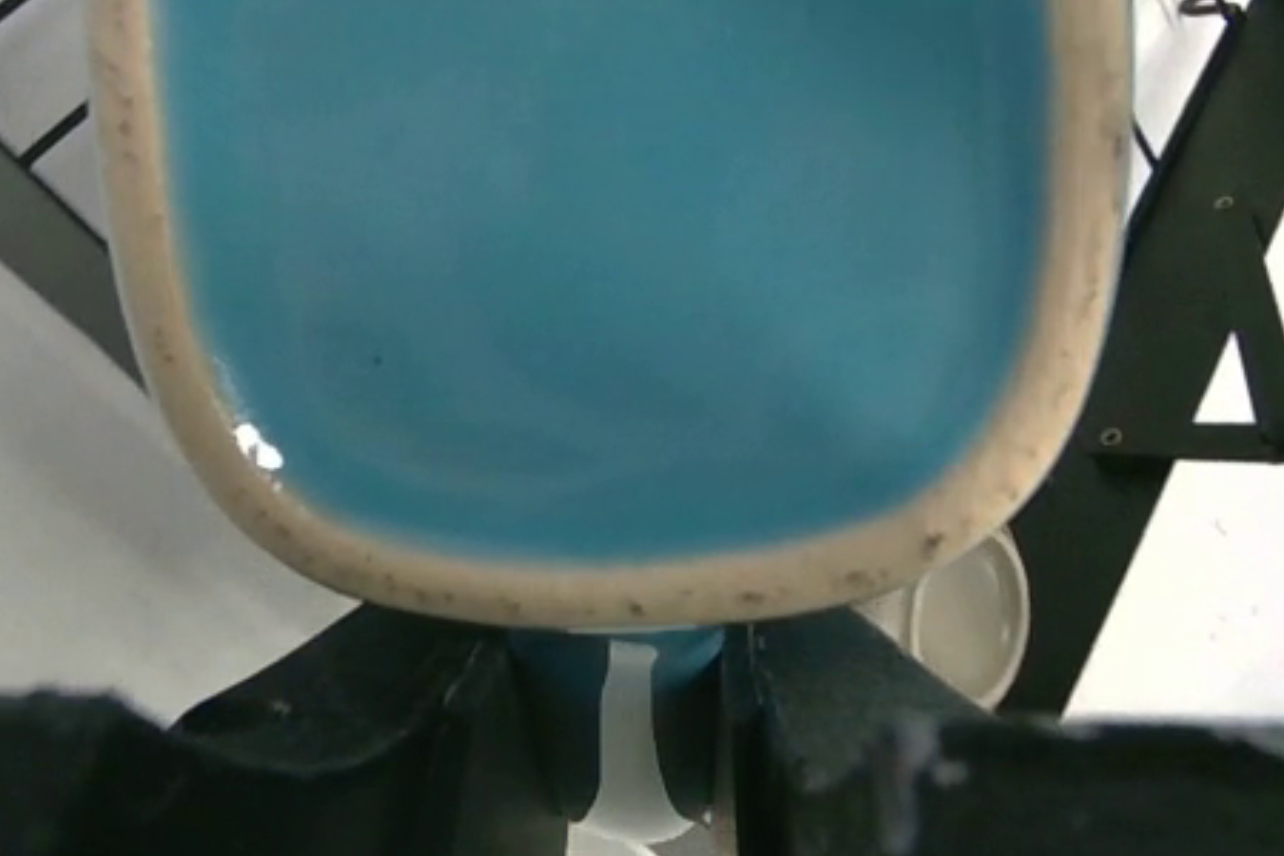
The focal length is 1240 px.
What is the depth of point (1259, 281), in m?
0.344
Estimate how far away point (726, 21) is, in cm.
8.0
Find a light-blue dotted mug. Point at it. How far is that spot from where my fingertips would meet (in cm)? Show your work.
Where the fingertips would meet: at (644, 484), depth ≈ 14.9 cm
Light-blue dotted mug: at (614, 21), depth ≈ 8.1 cm
Ahead = object depth − fingertip depth = 8.1 − 14.9 = -6.8 cm
Right of the fingertips ≈ 0.0 cm
Down from the fingertips ≈ -3.8 cm
Straight-line distance = √(ahead² + right² + down²) = √((-6.8)² + 0.0² + (-3.8)²) = 7.8 cm
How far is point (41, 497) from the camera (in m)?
0.208
